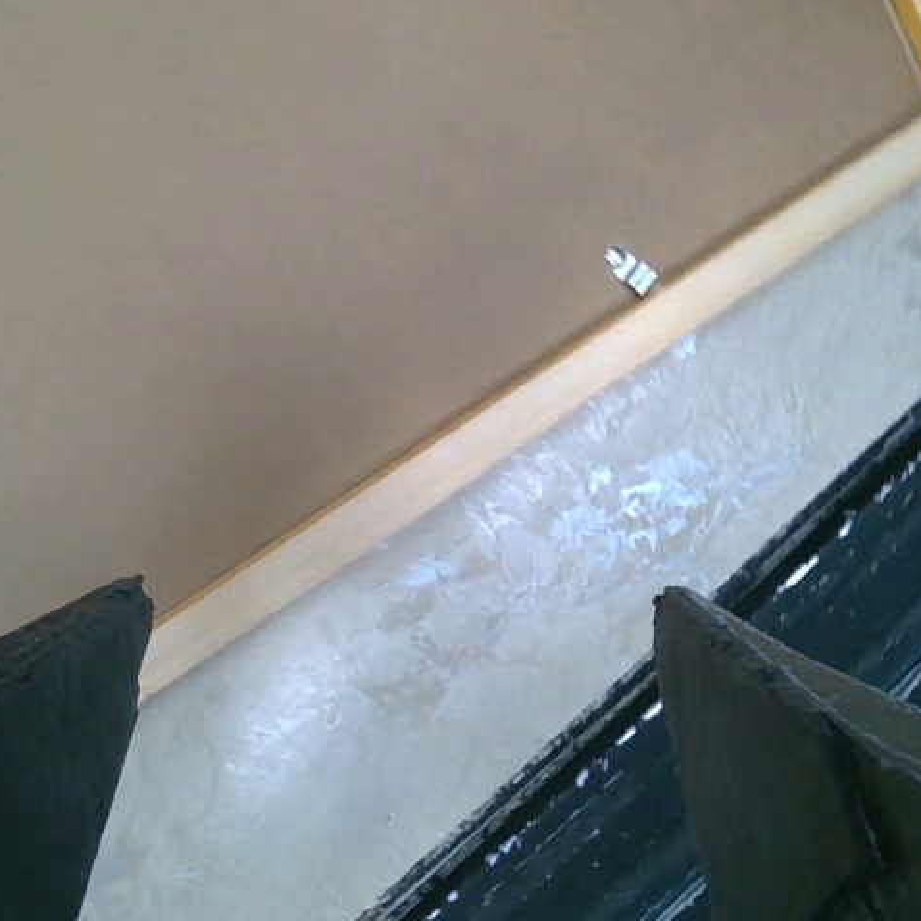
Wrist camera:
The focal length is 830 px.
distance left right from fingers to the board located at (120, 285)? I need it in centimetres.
It comes to 8 cm left.
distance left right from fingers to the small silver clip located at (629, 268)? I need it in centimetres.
It comes to 6 cm right.
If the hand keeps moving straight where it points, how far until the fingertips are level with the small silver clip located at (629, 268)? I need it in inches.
5 in or so.
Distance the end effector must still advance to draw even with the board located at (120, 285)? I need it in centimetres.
Roughly 10 cm ahead of the tips.
